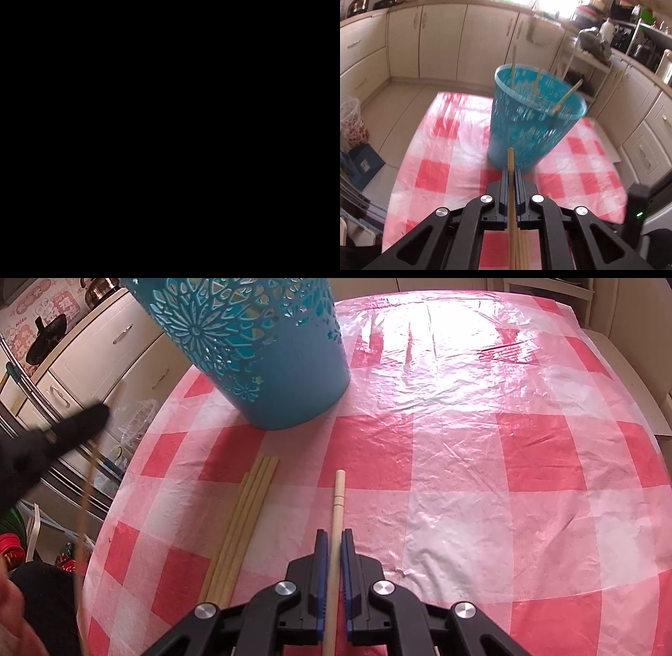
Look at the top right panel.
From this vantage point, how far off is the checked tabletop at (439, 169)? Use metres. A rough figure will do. Roughly 0.22 metres.
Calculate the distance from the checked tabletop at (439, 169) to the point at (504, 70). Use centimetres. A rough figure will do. Roughly 19 centimetres.
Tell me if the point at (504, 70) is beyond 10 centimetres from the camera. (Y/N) Y.
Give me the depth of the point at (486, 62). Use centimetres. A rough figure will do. Roughly 101 centimetres.
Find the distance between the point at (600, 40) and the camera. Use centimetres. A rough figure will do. Roughly 60 centimetres.
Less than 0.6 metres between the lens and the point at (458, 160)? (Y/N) Y.
